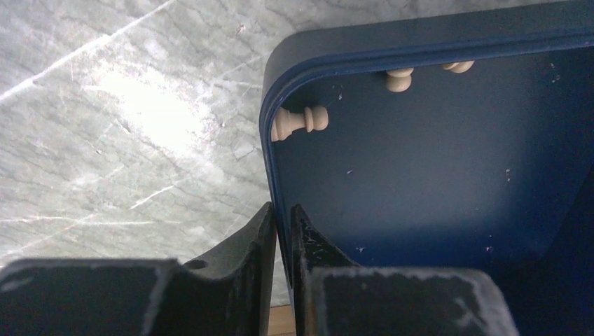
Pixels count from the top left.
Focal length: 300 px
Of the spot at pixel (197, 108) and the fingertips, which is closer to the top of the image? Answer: the spot at pixel (197, 108)
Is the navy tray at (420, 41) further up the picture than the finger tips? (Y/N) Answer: Y
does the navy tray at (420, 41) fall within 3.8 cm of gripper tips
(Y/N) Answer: N
